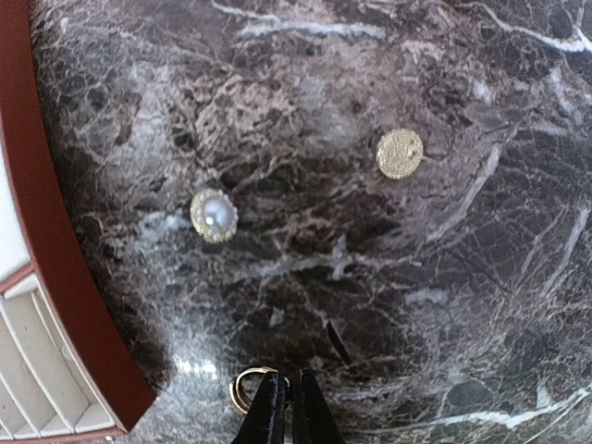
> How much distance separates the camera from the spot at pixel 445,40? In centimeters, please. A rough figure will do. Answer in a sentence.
It's roughly 9 centimeters from the lens.
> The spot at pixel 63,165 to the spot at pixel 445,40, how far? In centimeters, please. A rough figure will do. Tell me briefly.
~14 centimeters
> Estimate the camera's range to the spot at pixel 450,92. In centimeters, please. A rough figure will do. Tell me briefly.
Depth: 9 centimeters.
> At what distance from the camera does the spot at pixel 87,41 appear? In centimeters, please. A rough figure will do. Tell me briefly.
9 centimeters or so.
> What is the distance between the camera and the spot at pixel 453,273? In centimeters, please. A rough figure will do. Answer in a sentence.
That's 9 centimeters.
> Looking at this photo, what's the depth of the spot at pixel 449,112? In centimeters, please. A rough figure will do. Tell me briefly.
Roughly 9 centimeters from the viewpoint.
